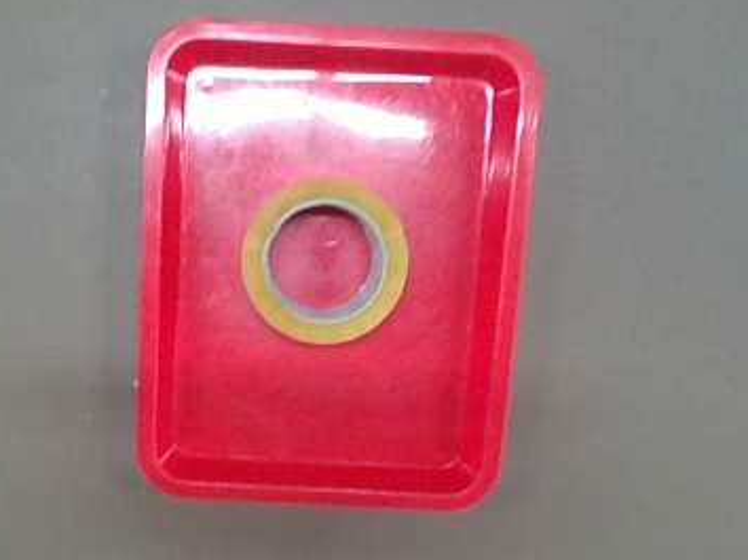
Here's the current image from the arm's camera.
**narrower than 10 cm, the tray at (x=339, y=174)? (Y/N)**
N

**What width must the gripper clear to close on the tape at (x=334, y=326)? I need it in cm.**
11.8 cm

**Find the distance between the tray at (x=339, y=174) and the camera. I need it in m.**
0.581 m

